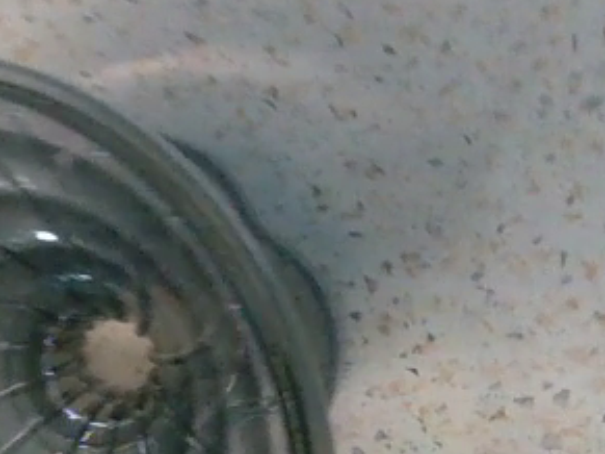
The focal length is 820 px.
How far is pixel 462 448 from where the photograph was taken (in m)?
0.169

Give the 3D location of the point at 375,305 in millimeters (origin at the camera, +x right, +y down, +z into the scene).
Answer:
(14, 16, 170)

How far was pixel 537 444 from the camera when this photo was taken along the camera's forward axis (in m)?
0.168

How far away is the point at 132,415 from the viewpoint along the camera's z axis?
0.172 meters

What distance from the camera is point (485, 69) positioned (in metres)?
0.165

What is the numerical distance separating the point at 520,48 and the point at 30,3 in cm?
10.4

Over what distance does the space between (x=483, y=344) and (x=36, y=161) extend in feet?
0.309

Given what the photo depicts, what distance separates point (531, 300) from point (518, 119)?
0.115 feet

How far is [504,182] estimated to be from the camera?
166 mm

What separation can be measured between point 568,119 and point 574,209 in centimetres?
1.7

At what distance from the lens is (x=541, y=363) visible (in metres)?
0.167

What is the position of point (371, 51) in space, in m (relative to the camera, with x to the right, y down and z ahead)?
(0.013, -0.035, 0.167)

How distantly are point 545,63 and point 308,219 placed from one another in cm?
5.4

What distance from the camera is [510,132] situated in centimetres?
16.5

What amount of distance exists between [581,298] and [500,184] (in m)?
0.026

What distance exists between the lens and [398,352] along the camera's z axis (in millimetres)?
170

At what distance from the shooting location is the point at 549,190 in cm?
16.5

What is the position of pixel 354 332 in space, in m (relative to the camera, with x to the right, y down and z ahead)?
(0.010, 0.021, 0.171)
